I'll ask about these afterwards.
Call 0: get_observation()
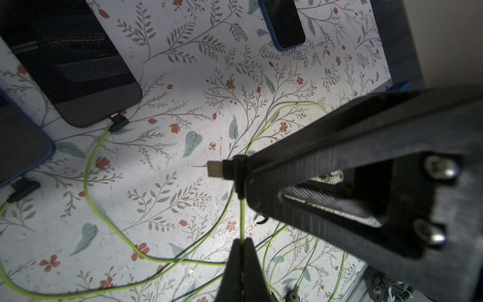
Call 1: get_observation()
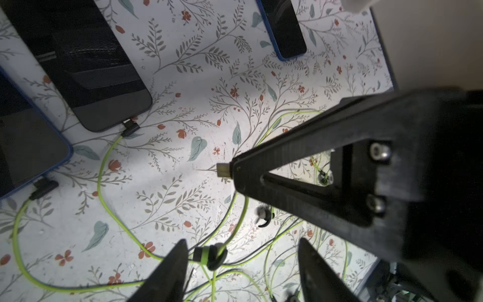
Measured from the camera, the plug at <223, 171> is 94 millimeters away.
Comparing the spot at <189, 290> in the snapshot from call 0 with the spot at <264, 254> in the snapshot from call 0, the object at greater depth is the spot at <264, 254> in the snapshot from call 0.
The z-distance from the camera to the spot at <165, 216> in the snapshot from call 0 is 191 millimeters.
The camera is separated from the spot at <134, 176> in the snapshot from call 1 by 189 millimeters.
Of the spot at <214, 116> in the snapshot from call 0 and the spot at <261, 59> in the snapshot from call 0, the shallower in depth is the spot at <214, 116> in the snapshot from call 0.
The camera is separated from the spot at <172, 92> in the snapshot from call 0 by 204 millimeters.
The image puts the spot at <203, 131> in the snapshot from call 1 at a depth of 228 millimeters.
